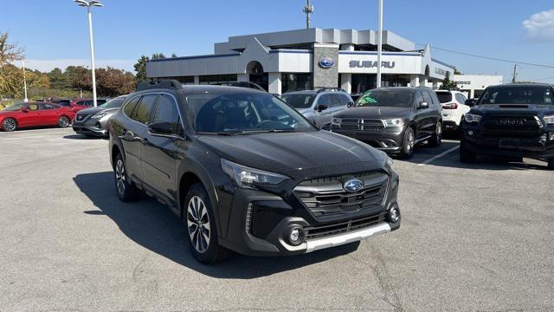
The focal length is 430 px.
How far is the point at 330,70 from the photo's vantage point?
39312 millimetres

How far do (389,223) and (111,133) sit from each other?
4912mm

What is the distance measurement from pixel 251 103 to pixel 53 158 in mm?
8316

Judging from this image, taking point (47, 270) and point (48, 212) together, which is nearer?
point (47, 270)

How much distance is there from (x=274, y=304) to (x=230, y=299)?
0.37 meters

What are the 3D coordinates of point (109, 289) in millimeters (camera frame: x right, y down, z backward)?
(-1441, 1143, -3730)

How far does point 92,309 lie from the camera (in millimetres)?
3385

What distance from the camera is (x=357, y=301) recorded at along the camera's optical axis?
3.50 metres

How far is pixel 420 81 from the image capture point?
1922 inches

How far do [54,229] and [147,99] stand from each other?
2.04 meters

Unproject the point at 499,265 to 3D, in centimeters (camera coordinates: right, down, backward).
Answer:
(215, 106, -419)

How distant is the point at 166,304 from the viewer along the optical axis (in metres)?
3.45

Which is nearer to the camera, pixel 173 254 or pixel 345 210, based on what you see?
pixel 345 210

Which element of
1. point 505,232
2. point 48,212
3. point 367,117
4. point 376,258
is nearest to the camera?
point 376,258

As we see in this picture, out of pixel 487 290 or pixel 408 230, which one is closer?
pixel 487 290

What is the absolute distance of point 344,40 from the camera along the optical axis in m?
48.2

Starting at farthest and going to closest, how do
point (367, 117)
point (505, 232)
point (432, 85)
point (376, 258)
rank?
1. point (432, 85)
2. point (367, 117)
3. point (505, 232)
4. point (376, 258)

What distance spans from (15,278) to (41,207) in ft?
9.08

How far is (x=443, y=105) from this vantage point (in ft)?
48.6

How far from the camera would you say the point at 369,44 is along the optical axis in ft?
164

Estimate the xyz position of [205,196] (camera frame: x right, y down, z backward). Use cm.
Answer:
(-65, 37, -396)

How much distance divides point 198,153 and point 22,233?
108 inches

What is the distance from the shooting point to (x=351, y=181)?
3771 mm
